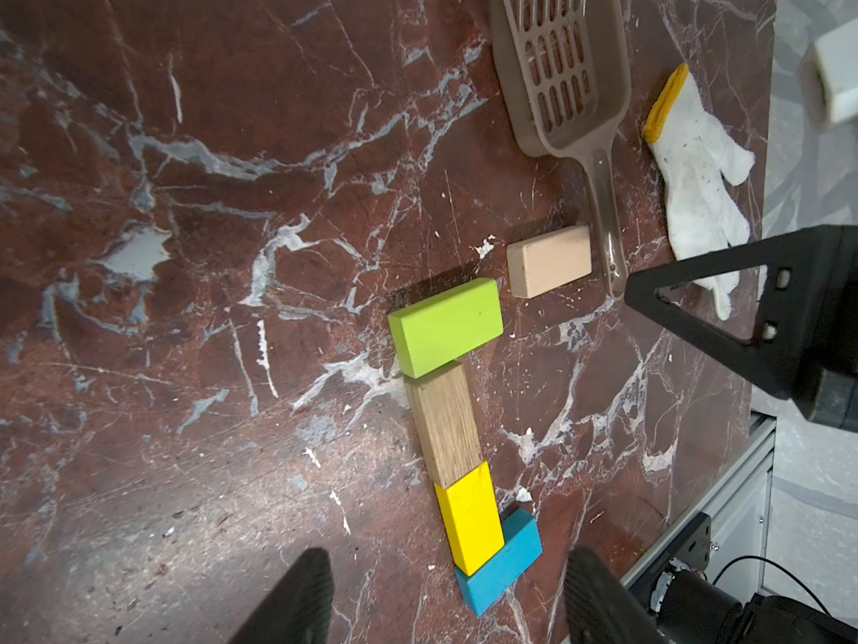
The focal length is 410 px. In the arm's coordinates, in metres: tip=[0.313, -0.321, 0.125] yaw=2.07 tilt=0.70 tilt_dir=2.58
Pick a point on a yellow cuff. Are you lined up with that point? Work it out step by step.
Yellow cuff: at (666, 104)
Spot straight below the gripper: (301, 426)
Gap right in the picture ~ 0.265 m
Gap up in the picture ~ 0.177 m
Picture right, in the arm's axes = (cos(yaw), sin(yaw)) = (cos(2.07), sin(2.07)) = (-0.479, 0.878)
Picture up, in the arm's axes = (-sin(yaw), cos(yaw)) = (-0.878, -0.479)
Move = gap right * picture right + gap up * picture up = 0.265 * (-0.479, 0.878) + 0.177 * (-0.878, -0.479) = (-0.282, 0.148) m
Target = tip + move = (0.313, -0.321) + (-0.282, 0.148) = (0.031, -0.173) m
Length of the move = sqrt((-0.282)**2 + 0.148**2) = 0.318 m
Lined up (within 0.02 m)? 0.318 >= 0.02, so no
